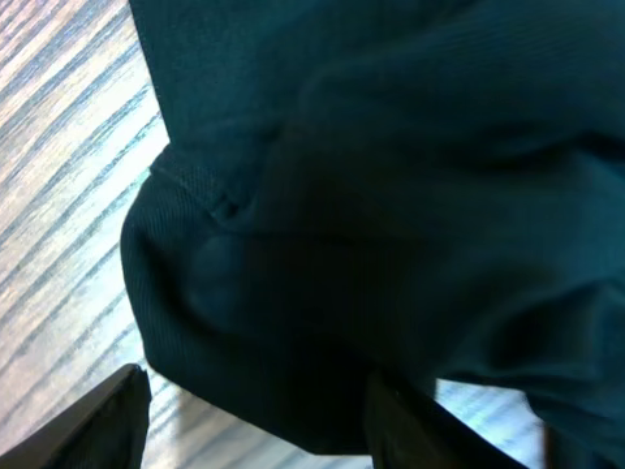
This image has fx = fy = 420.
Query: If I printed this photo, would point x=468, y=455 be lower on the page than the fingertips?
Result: Yes.
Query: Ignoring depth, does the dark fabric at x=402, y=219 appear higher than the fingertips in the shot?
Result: Yes.
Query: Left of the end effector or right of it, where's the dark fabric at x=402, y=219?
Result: Right.
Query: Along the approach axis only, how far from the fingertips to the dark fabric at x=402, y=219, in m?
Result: 0.023m.
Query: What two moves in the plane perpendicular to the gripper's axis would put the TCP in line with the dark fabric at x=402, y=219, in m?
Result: 0.036m right, then 0.031m up.
